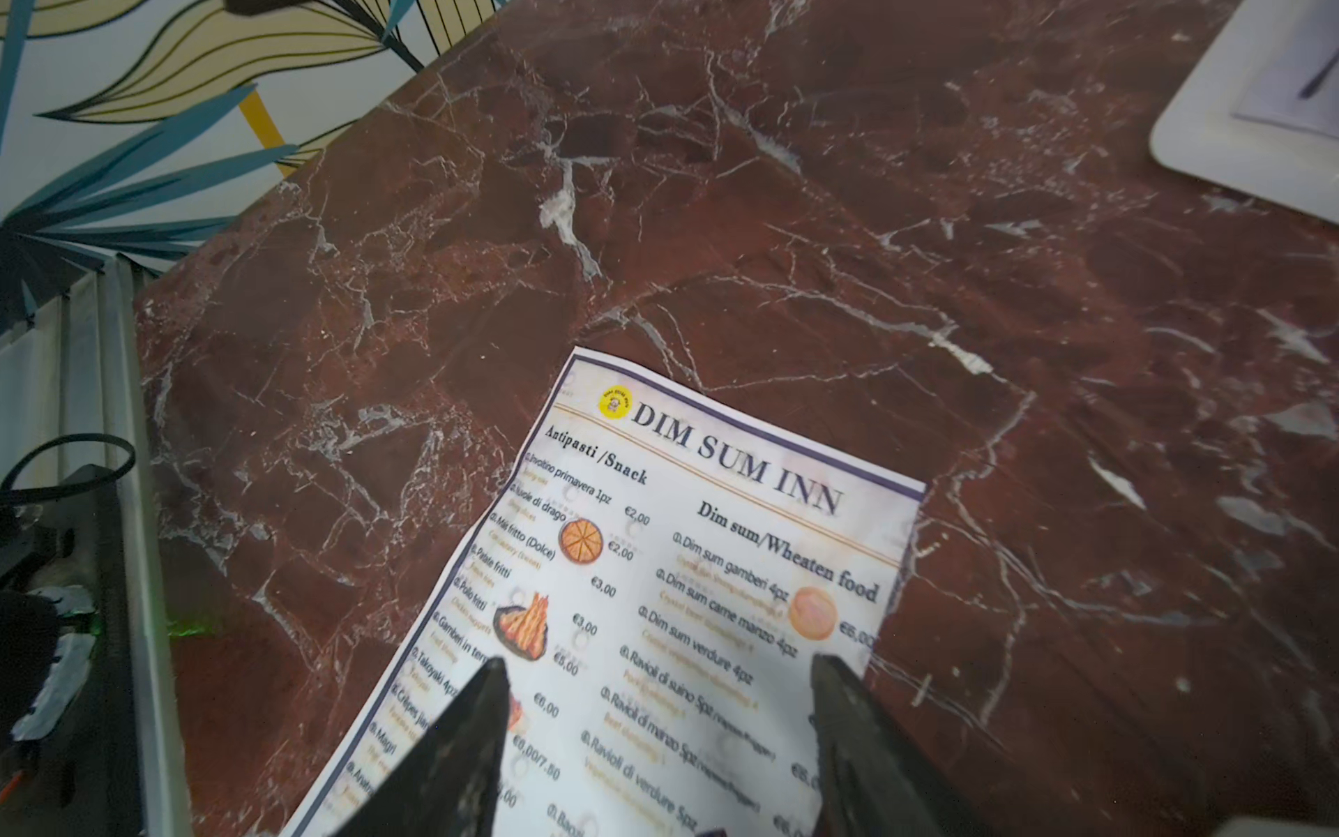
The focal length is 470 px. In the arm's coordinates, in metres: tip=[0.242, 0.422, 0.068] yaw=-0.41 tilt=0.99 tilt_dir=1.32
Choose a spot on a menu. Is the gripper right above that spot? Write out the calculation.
Menu: at (685, 547)
Going straight down, the gripper lands at: (703, 685)
Offset right in the picture ≈ -0.005 m
Offset up in the picture ≈ 0.039 m
Picture right, in the arm's axes = (cos(yaw), sin(yaw)) = (cos(-0.41), sin(-0.41)) = (0.917, -0.399)
Picture up, in the arm's axes = (-sin(yaw), cos(yaw)) = (0.399, 0.917)
Move = offset right × picture right + offset up × picture up = -0.005 × (0.917, -0.399) + 0.039 × (0.399, 0.917) = (0.011, 0.038) m
Goal = tip + move = (0.242, 0.422) + (0.011, 0.038) = (0.253, 0.460) m
Length of the move = √(0.011² + 0.038²) = 0.040 m
Lined up (within 0.02 m)? 0.040 ≥ 0.02, so no
